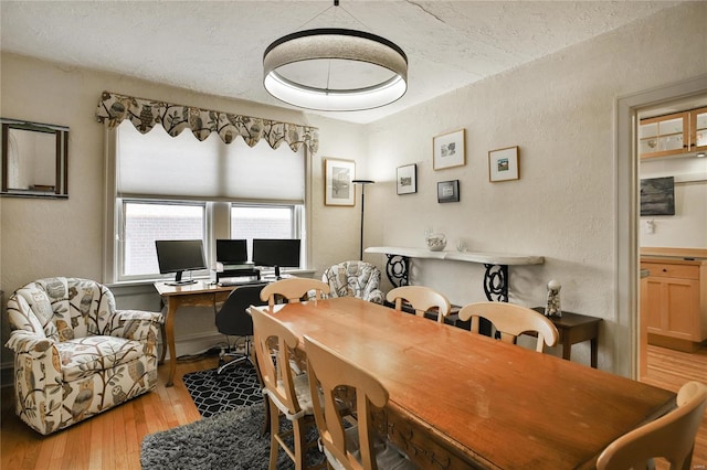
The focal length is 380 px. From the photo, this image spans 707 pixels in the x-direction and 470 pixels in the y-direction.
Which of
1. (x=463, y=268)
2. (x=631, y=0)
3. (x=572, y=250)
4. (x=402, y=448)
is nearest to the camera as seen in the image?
(x=402, y=448)

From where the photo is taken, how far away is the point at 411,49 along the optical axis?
9.09 ft

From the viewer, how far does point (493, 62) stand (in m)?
2.99

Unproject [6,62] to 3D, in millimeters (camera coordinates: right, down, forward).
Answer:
(-2617, -1302, 2850)

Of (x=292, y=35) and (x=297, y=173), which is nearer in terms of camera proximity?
(x=292, y=35)

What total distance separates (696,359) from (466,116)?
3.17m

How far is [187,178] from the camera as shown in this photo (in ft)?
12.0

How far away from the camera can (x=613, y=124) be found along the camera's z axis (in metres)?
2.47

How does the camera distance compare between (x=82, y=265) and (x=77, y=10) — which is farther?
(x=82, y=265)

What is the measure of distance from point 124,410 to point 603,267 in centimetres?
337

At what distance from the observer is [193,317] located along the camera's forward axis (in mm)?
3650

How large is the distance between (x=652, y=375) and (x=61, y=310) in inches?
187

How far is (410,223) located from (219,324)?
2.19m

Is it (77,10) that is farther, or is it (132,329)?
(132,329)

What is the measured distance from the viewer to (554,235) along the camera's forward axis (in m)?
2.80

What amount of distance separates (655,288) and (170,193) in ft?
16.4

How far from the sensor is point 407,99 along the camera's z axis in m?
3.86

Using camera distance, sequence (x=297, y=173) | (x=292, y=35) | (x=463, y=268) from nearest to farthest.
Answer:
(x=292, y=35) → (x=463, y=268) → (x=297, y=173)

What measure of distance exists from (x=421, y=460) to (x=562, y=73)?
281 cm

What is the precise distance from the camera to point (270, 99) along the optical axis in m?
3.84

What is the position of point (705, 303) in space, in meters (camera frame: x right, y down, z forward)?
(3.48, 0.68, 3.74)

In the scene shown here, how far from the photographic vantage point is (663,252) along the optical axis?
4.29 meters

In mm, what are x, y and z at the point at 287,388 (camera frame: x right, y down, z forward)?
(-265, 621, 1524)
